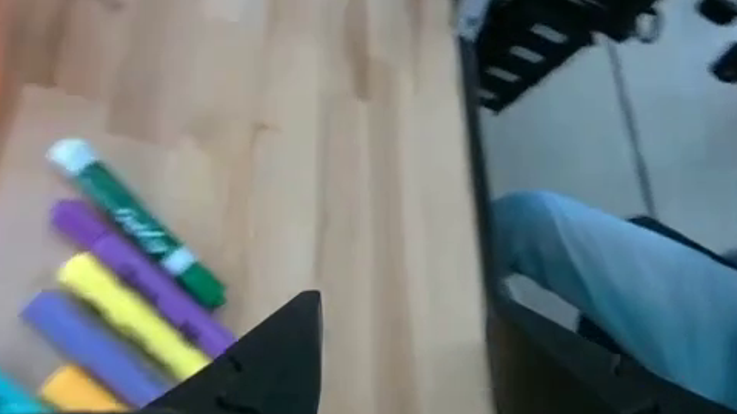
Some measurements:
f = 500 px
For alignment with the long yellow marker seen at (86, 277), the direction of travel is left.
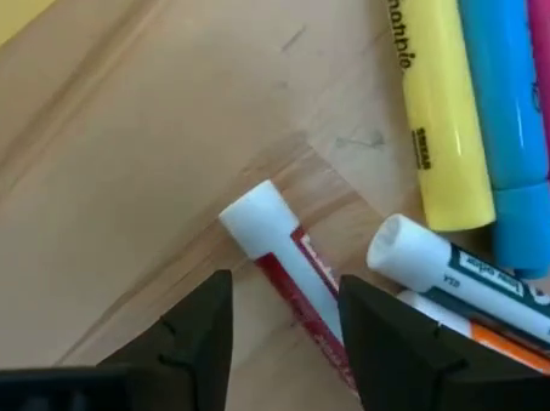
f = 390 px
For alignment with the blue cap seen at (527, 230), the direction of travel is right.
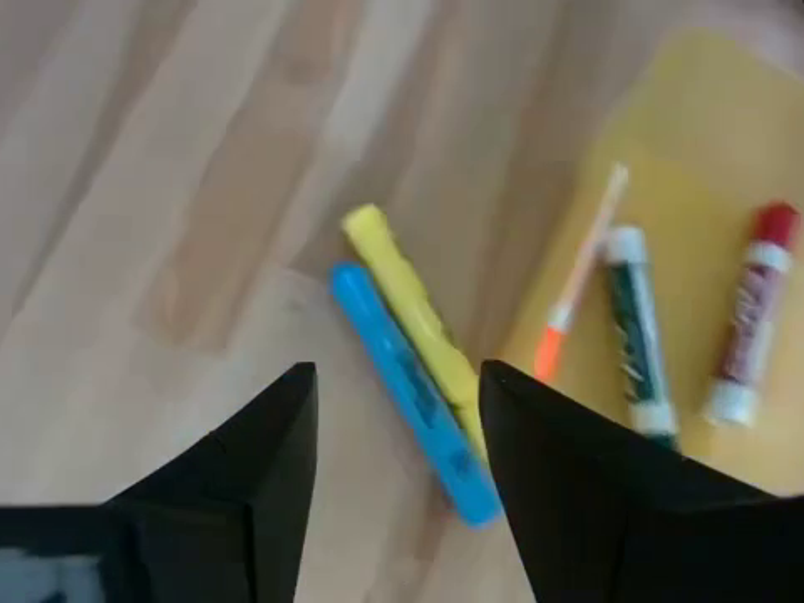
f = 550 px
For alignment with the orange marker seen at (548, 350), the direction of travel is right.
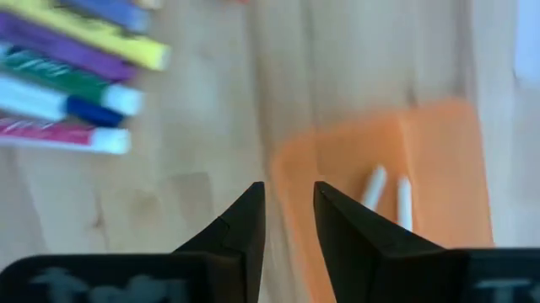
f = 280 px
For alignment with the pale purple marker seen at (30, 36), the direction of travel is left.
